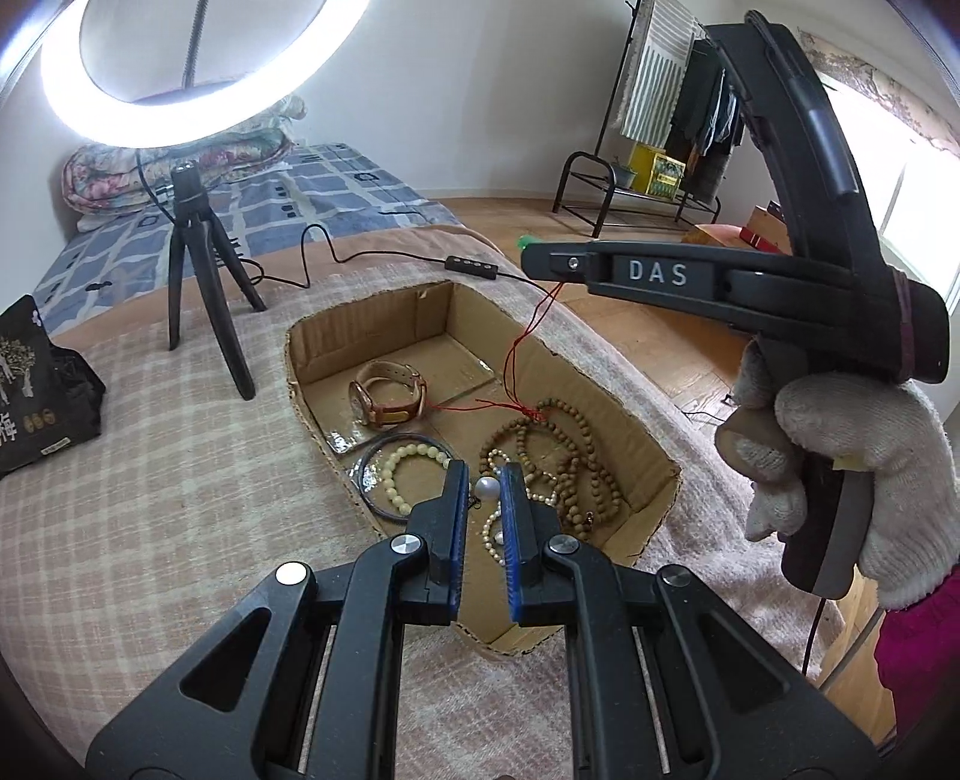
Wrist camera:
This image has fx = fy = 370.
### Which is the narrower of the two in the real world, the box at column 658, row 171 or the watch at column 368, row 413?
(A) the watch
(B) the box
A

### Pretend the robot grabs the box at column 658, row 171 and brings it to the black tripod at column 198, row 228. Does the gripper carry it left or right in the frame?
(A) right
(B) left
B

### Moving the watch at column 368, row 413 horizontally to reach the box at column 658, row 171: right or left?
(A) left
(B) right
B

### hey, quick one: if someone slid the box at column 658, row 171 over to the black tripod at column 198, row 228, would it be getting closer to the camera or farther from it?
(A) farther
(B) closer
B

